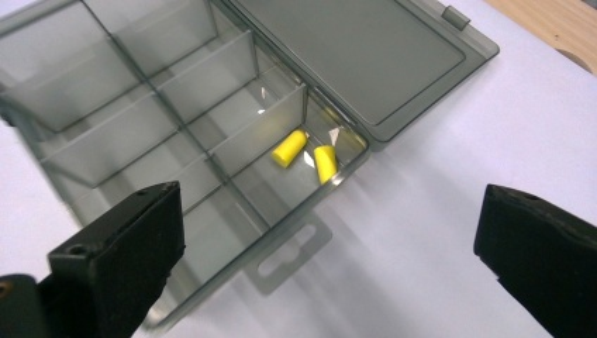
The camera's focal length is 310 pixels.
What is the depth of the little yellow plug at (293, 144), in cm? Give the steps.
Physical span ≈ 2.4 cm
Endpoints: (277, 161), (304, 134)
Span in pixels = √((304 − 277)² + (161 − 134)²) = 38 px
Distance from the camera = focal length × physical span ÷ span in pixels = 310 × 2.4 ÷ 38 = 19.6 cm
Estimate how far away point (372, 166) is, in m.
0.19
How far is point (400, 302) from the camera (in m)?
0.16
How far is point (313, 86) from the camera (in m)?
0.16
